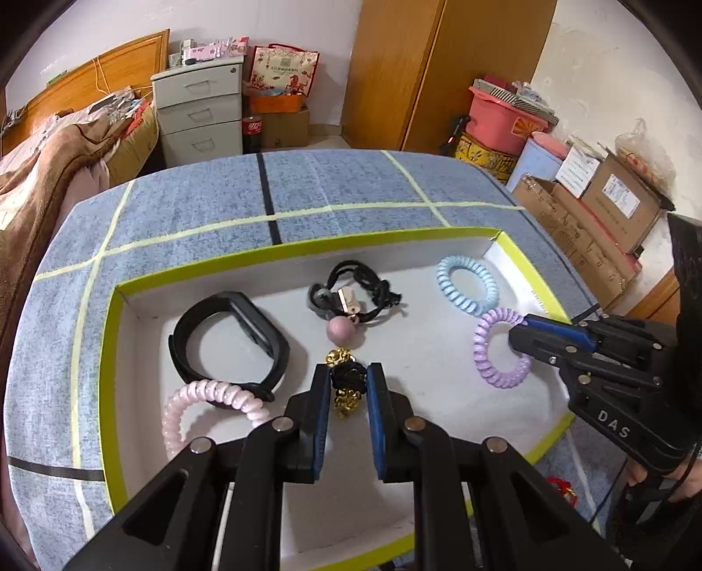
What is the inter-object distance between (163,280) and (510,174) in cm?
119.7

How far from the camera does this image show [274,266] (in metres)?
0.145

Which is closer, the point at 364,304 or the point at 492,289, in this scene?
the point at 364,304

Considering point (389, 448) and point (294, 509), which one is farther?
point (294, 509)

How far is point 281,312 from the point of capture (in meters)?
0.151

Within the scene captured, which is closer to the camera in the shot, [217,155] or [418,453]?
[418,453]

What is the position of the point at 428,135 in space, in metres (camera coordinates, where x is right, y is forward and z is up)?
(0.322, 0.886, 0.658)

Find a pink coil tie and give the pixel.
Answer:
(210, 409)

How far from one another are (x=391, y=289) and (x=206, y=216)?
158mm

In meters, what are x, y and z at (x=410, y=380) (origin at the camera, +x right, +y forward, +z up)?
(0.035, 0.140, -0.042)

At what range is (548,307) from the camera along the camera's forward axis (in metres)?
0.163

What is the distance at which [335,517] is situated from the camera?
0.308ft

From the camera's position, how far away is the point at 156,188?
0.207 meters

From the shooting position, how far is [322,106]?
135.1cm

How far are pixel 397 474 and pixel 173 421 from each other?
95 millimetres

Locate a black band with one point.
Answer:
[227,338]

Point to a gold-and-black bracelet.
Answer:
(345,386)

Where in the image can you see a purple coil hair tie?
[498,347]

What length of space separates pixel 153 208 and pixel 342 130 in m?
1.650

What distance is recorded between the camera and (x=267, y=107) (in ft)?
3.548

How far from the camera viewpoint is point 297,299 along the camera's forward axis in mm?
158

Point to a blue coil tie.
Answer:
(467, 285)
